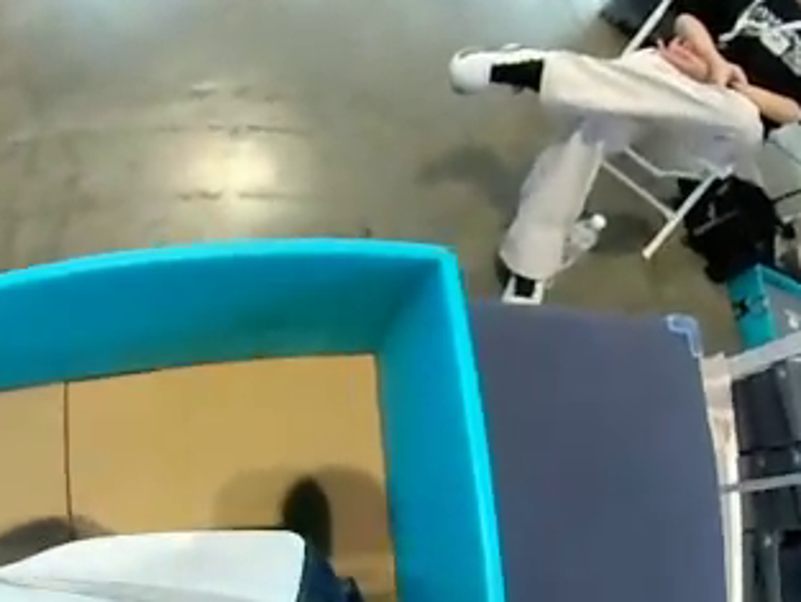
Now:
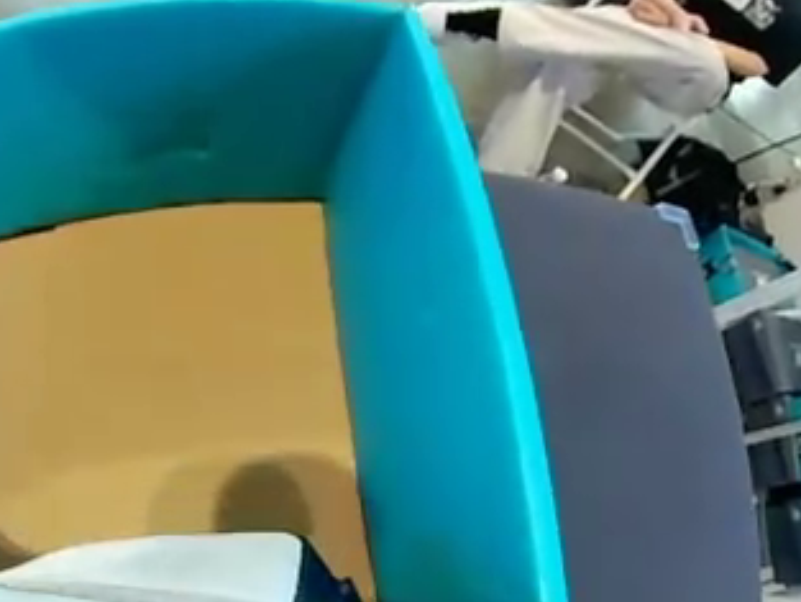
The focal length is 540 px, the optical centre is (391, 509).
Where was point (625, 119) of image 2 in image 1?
[666, 157]
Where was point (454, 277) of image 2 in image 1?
[457, 503]
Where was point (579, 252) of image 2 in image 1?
[585, 379]
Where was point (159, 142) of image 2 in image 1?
[243, 326]
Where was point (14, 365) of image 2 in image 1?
[130, 487]
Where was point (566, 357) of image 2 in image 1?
[563, 477]
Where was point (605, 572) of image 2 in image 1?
out of view
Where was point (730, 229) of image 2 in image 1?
[765, 268]
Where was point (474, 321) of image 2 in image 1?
[467, 540]
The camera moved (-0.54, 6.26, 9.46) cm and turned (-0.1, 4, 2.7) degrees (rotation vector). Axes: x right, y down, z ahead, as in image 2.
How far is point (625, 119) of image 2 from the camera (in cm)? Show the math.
Same point in image 1: (666, 157)
Lens distortion: too large to triangulate
Depth by eye ≈ 137.8 cm
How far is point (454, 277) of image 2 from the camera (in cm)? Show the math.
Same point in image 1: (457, 503)
Lens distortion: too large to triangulate
Depth by eye ≈ 14.5 cm
